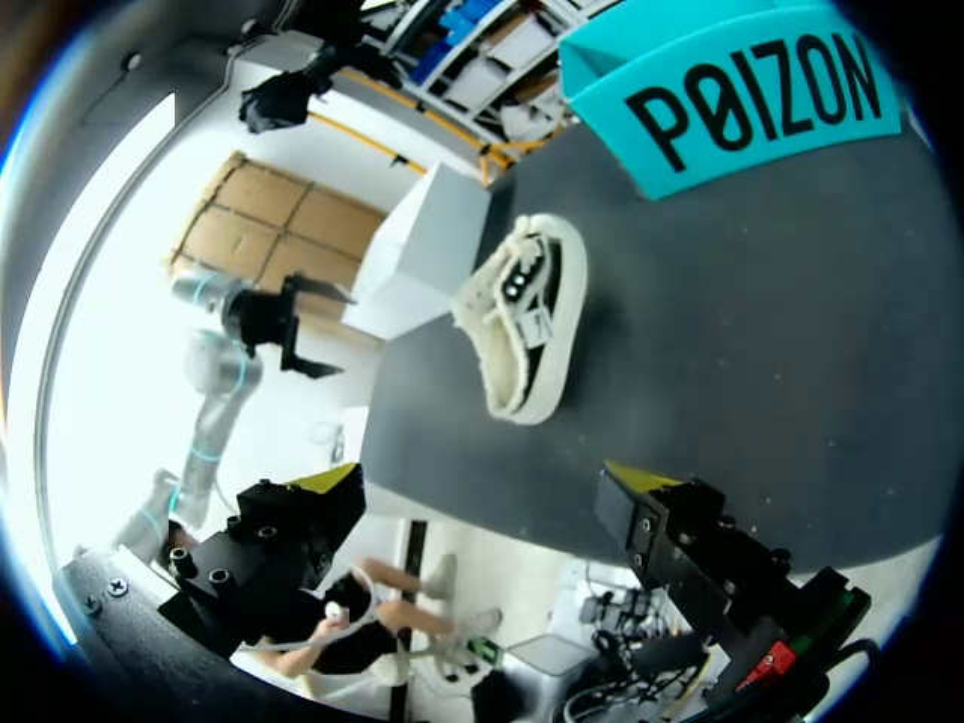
### A helper must lay a rope straight from the camera to one object. Which requires the shortest rope, the sneaker at pixel 517,308 or the shoe at pixel 440,583?
the sneaker

### Considering only the sneaker at pixel 517,308 and the shoe at pixel 440,583, is the sneaker at pixel 517,308 in the background or the foreground?
the foreground

